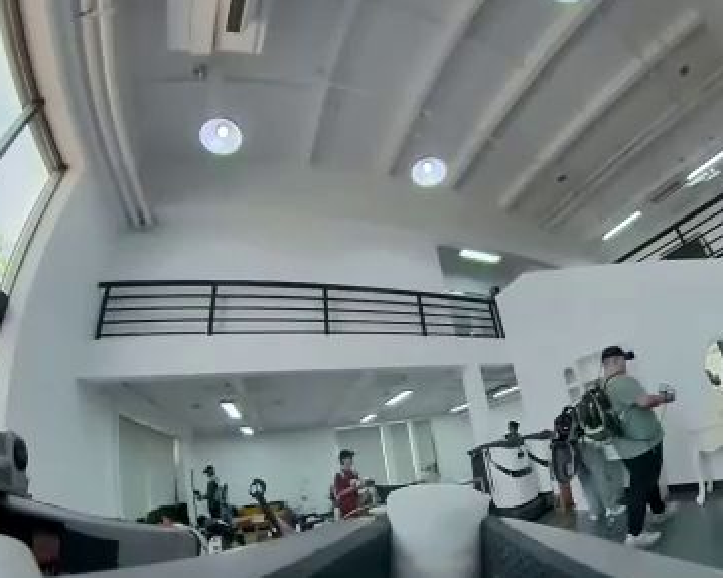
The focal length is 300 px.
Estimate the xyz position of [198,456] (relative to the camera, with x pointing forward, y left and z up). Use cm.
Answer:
(647.5, 413.8, -370.2)

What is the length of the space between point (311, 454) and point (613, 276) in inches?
292.03

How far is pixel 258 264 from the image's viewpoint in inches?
181.69

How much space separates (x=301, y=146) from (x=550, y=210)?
215.94 inches

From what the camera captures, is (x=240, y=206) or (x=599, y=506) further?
(x=240, y=206)

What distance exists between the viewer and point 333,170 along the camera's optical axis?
19.018 feet

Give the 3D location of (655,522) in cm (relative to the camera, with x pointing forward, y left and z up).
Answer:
(128.1, -246.2, -189.0)

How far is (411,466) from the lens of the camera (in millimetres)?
7286

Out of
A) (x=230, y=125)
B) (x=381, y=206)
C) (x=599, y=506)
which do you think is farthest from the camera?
(x=381, y=206)

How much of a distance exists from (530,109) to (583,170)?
6.248ft

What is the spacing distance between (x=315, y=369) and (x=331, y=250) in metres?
2.029

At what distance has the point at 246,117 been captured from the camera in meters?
4.755

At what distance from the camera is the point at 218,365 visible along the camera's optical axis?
3.513 metres

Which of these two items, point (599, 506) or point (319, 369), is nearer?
point (599, 506)

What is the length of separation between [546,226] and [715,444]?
20.197 feet

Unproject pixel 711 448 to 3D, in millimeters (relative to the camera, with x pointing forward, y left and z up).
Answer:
(1357, -3209, -1277)

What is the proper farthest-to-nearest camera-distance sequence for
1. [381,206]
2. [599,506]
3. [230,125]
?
[381,206] > [230,125] > [599,506]

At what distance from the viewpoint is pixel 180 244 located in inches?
175.81

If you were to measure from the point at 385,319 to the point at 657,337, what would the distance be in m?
3.661

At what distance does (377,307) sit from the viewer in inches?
185.58

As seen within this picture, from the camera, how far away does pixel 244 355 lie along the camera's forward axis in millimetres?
3651

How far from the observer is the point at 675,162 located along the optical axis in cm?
447.1
